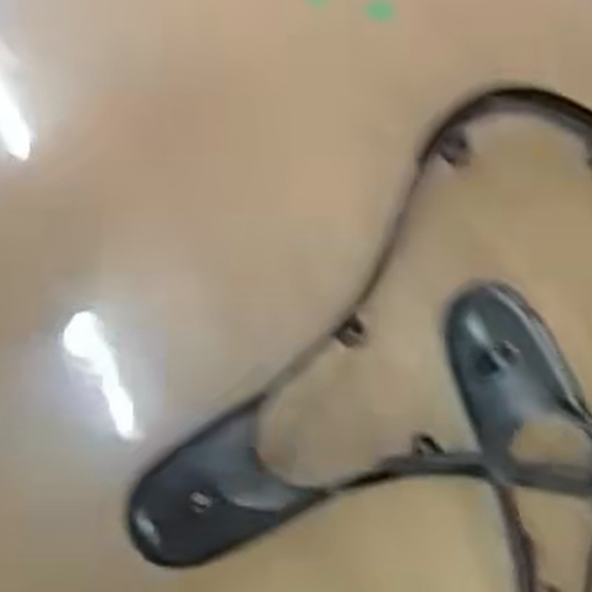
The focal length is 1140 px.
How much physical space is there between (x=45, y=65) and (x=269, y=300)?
0.141 meters

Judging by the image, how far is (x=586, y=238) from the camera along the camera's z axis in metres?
0.473

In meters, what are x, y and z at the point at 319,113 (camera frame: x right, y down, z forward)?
(0.011, -0.079, 0.498)

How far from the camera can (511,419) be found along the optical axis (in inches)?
15.74

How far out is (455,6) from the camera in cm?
49.7

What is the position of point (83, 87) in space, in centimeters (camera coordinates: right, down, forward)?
(-9.2, -9.0, 50.8)

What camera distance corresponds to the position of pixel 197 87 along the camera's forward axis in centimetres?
50.6

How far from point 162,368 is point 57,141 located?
4.35 inches

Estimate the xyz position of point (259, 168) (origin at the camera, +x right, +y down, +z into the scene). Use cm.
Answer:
(-1.5, -5.5, 50.1)

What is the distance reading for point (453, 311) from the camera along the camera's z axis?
40.0 cm

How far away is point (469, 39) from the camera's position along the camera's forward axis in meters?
0.493

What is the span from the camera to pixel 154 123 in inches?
19.96

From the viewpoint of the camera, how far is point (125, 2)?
509 millimetres

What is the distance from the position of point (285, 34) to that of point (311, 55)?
1.5cm

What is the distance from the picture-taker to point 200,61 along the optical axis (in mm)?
507
